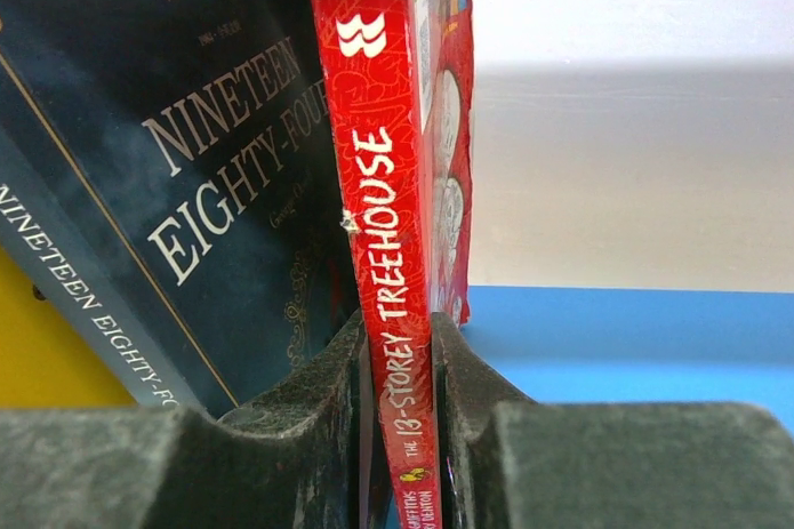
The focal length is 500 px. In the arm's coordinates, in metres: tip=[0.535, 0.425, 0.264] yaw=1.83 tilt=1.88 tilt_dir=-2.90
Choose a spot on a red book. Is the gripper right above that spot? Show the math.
Red book: pixel (392, 23)
Where the gripper would land: (417, 506)
Gap right in the image ≈ 0.004 m
Gap up in the image ≈ -0.031 m, after correcting for the viewing angle (in raw pixels, the point is above the landing spot)
Image right, in the arm's axes = (cos(yaw), sin(yaw)) = (cos(1.83), sin(1.83)) = (-0.256, 0.967)
Image up, in the arm's axes = (-sin(yaw), cos(yaw)) = (-0.967, -0.256)
Move = gap right × image right + gap up × image up = 0.004 × (-0.256, 0.967) + (-0.031) × (-0.967, -0.256) = (0.029, 0.012) m
Target = tip + move = (0.535, 0.425) + (0.029, 0.012) = (0.564, 0.437) m
Length of the move = √(0.029² + 0.012²) = 0.031 m
Lined up (within 0.02 m)? 0.031 ≥ 0.02, so no
